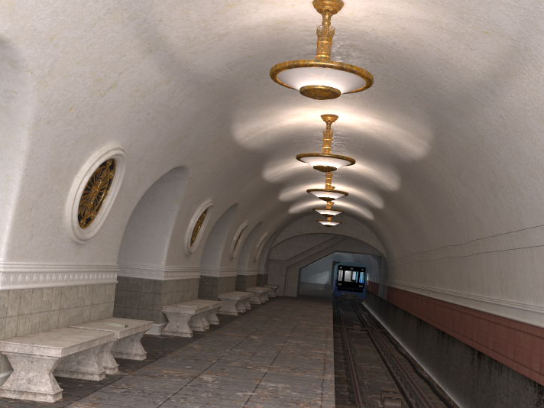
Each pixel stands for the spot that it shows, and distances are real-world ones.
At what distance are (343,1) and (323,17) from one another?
0.24 meters

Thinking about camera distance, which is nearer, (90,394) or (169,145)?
(90,394)

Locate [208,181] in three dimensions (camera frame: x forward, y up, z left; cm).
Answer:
(1274, 42, 118)

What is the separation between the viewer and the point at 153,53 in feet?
22.2

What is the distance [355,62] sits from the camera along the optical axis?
8.38 metres

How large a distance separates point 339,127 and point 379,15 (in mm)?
5525

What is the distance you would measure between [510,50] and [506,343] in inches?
204

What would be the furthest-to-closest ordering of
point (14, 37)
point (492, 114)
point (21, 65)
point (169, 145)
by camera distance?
1. point (169, 145)
2. point (492, 114)
3. point (21, 65)
4. point (14, 37)

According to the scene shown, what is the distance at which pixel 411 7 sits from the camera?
6.33 meters

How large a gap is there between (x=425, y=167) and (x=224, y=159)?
3.64 meters

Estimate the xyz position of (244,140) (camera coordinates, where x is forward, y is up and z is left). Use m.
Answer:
(11.99, 1.11, 0.48)

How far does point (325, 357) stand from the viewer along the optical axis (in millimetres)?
11043

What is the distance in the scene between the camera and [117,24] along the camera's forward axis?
19.2ft

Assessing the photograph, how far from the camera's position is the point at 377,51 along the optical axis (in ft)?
25.6

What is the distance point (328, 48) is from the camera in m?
6.55

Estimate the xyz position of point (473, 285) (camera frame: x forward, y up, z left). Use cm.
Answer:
(1229, -148, -367)

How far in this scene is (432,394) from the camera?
1439 centimetres

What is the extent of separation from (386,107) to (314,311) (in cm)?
1369

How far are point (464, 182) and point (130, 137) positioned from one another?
17.8ft

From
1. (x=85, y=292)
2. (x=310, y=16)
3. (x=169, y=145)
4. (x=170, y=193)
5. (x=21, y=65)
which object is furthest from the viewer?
(x=170, y=193)

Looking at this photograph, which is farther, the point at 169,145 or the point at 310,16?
the point at 169,145

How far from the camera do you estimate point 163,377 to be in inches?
311

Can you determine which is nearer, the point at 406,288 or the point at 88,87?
the point at 88,87
